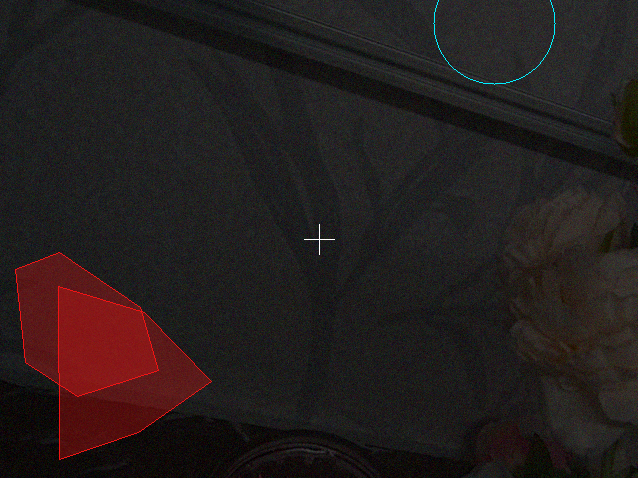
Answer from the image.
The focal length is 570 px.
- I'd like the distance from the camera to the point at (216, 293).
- 64.6 cm, roughly.
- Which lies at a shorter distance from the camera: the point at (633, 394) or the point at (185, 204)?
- the point at (633, 394)
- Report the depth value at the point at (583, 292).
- Roughly 17.7 cm from the viewpoint.
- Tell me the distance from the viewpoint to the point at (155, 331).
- I'd estimate 66.7 cm.
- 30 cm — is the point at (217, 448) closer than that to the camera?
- no
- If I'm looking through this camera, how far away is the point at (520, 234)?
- Maybe 23.6 cm.
